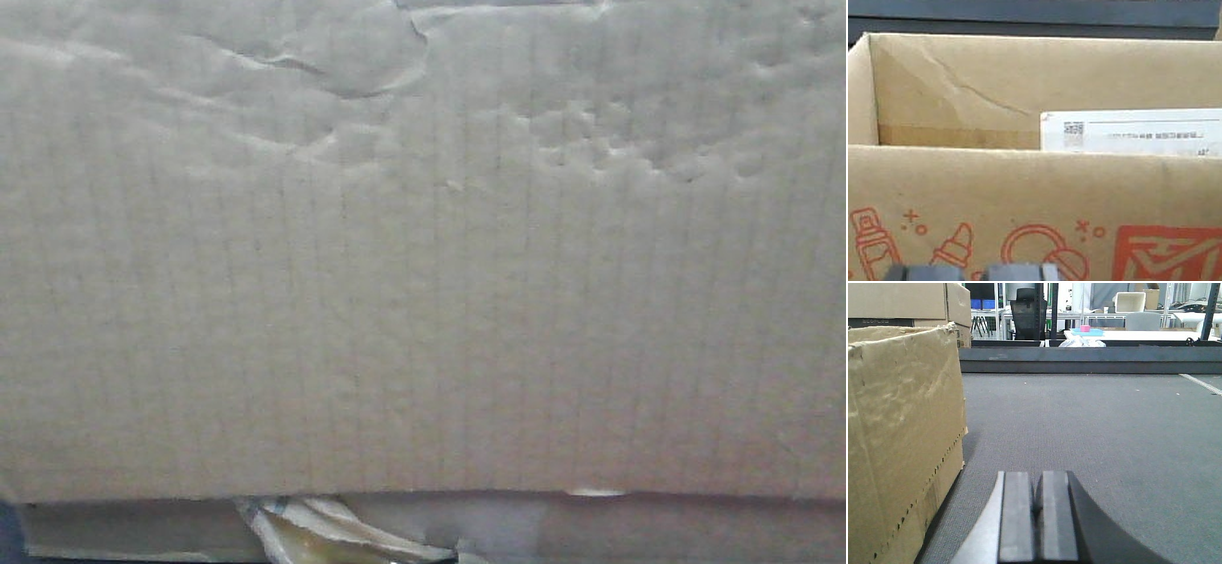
The straight-line distance between the surface at [1084, 226] and the surface at [1076, 159] is 0.02 metres.
The camera is separated from the printed open carton at [1083, 231] by 0.21 metres.
The range from the camera to the surface at [1039, 227] is 0.21 metres.
How much farther the surface at [1014, 131] is than the surface at [1013, 271] from the camera: 0.27 metres.
